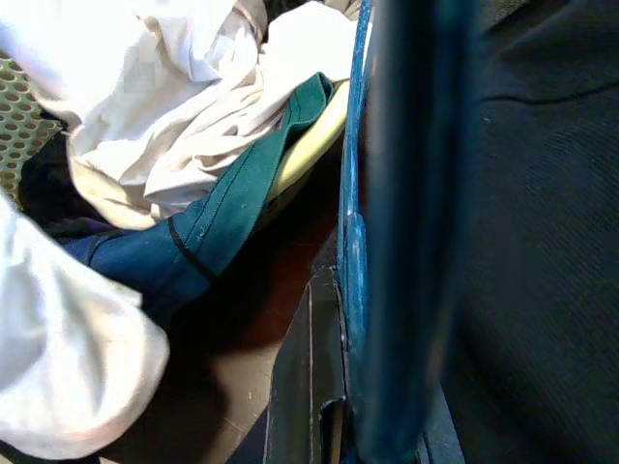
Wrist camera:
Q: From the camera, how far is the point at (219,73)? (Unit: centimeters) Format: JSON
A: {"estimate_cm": 23.2}
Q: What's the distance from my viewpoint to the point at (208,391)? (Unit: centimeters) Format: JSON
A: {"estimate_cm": 23.0}
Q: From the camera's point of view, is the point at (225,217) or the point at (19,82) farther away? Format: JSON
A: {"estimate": "point at (19,82)"}
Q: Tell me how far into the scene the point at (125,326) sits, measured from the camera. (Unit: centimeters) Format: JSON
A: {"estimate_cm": 14.8}
